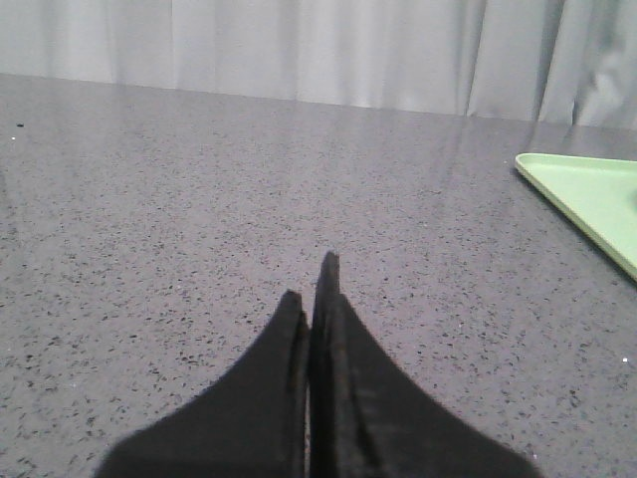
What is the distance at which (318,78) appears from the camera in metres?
0.734

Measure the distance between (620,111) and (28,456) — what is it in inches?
32.93

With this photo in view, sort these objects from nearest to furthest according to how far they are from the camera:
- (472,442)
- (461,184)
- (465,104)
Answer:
(472,442) → (461,184) → (465,104)

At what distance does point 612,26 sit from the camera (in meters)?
0.703

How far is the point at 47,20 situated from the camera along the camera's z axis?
69.6 centimetres

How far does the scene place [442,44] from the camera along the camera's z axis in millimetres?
710

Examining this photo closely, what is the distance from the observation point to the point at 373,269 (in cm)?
30.5

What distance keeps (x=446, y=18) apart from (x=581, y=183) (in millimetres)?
334

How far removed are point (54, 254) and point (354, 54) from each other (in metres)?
0.542

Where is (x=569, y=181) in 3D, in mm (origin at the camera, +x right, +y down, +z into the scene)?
(248, -35, 488)

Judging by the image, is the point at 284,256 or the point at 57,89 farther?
the point at 57,89

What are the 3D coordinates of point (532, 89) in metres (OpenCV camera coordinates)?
(0.318, -0.190, 0.732)

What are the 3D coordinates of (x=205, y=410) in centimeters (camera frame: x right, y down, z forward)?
(-1.6, 2.7, 6.7)

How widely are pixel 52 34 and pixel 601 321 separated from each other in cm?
76.0

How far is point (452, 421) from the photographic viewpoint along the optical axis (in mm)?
68

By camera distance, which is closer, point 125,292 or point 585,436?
point 585,436

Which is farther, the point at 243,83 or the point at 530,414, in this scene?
the point at 243,83

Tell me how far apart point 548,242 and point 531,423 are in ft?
0.618

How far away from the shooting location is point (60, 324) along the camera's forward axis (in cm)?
23.5

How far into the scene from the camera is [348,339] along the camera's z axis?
9.3 cm

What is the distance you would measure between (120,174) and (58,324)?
7.99 inches

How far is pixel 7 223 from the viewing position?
0.321 meters

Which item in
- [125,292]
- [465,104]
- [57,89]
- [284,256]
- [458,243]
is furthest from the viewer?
[465,104]
